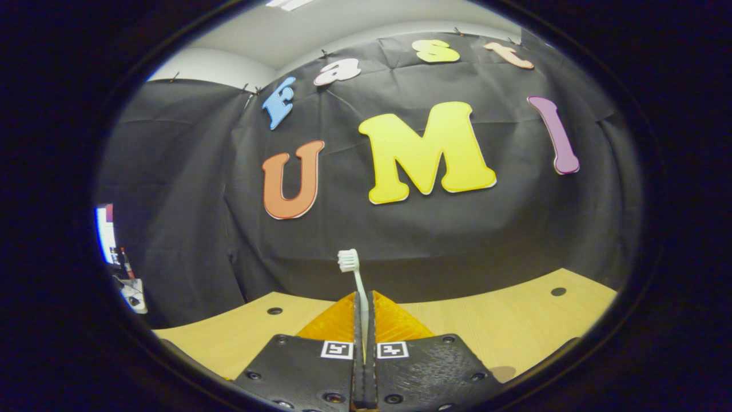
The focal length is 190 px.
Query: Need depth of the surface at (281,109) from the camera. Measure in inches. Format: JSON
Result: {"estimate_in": 28.4}
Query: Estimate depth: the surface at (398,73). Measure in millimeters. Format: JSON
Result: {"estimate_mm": 519}
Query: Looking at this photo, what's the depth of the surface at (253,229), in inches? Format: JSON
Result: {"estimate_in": 25.7}
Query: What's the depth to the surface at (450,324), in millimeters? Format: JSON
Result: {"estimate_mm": 320}
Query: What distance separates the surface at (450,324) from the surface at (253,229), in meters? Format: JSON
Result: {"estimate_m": 0.783}
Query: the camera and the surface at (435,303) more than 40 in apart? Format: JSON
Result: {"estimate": false}
